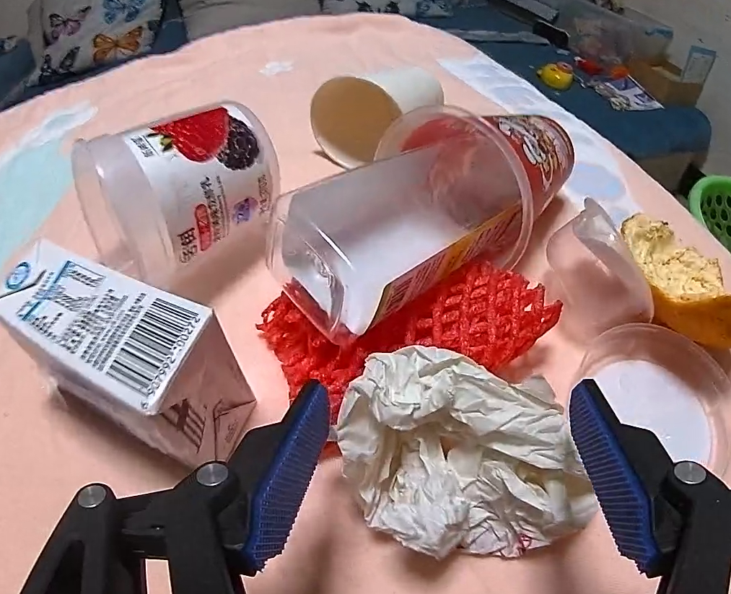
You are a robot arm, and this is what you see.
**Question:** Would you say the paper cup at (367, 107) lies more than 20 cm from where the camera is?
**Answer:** Yes

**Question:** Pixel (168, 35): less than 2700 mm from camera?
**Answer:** Yes

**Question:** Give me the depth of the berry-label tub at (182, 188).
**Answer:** 17.6 cm, roughly.

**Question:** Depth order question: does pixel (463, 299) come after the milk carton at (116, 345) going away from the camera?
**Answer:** Yes

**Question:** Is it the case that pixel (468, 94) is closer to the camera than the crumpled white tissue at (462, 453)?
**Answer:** No

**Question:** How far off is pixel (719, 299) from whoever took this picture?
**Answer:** It's roughly 14.6 cm from the lens.

